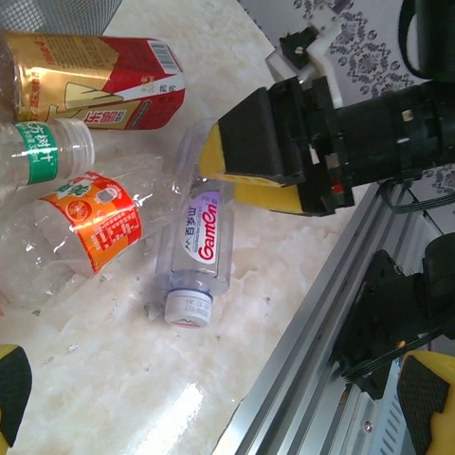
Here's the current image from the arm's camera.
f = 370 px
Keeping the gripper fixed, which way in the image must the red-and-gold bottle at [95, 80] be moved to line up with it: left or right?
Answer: right
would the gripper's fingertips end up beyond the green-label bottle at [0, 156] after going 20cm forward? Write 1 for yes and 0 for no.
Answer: 1
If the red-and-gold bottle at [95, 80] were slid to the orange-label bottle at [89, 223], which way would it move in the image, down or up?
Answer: down
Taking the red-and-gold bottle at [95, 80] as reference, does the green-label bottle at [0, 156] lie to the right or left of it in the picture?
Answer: left
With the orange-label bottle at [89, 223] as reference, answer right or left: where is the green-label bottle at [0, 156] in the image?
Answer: left
